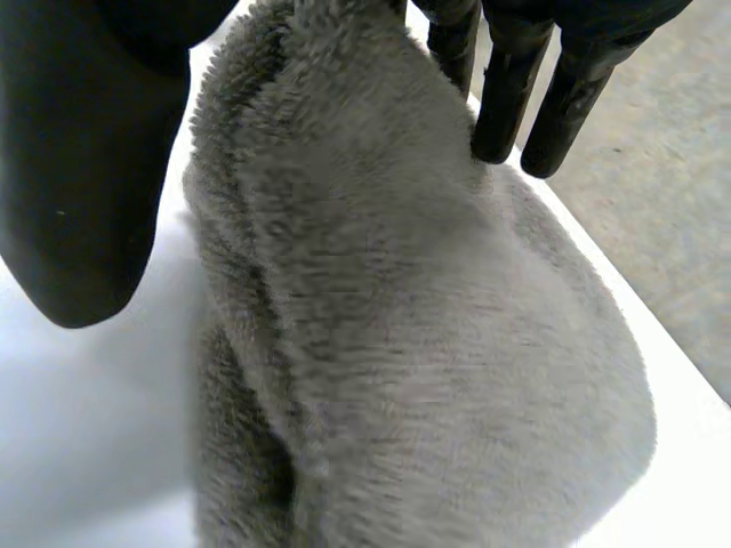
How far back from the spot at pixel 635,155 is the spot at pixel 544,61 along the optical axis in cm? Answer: about 10.5 cm
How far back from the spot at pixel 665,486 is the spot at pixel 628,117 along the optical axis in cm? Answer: about 30.1 cm
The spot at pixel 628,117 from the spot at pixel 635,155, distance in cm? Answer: about 5.7 cm
